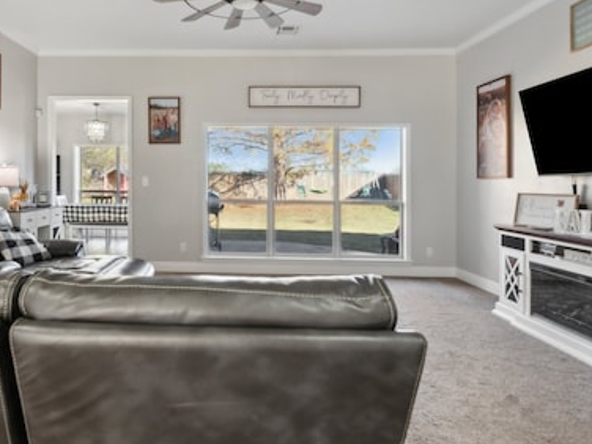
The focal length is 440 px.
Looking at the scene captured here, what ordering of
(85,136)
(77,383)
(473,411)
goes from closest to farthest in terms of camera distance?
(77,383)
(473,411)
(85,136)

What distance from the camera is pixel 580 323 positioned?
11.7 feet

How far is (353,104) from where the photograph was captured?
5.76 m

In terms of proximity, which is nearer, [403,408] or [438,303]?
[403,408]

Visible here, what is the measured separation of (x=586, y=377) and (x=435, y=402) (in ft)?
3.77

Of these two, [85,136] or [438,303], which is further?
[85,136]

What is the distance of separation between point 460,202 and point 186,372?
5369 mm

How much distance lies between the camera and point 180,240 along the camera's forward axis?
5.61 meters

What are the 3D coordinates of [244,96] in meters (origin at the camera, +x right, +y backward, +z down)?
(-0.68, -5.57, -1.61)

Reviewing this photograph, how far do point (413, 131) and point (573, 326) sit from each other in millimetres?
2979

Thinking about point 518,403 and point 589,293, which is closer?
point 518,403

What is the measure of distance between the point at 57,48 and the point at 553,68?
17.5ft

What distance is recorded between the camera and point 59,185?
8.64 metres

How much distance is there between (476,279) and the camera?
18.3 feet

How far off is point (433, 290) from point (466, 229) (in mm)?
969

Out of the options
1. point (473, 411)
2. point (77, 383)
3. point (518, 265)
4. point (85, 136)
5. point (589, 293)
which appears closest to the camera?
point (77, 383)

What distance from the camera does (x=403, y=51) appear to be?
5.76m

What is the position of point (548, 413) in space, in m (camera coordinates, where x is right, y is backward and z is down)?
(1.28, -2.69, 0.99)

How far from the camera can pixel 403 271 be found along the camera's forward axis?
19.8ft

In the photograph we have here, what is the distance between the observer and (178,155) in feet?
18.1

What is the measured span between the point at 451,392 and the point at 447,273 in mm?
3378

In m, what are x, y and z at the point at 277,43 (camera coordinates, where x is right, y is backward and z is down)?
(-0.24, -5.26, -2.16)

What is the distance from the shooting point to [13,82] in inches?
180
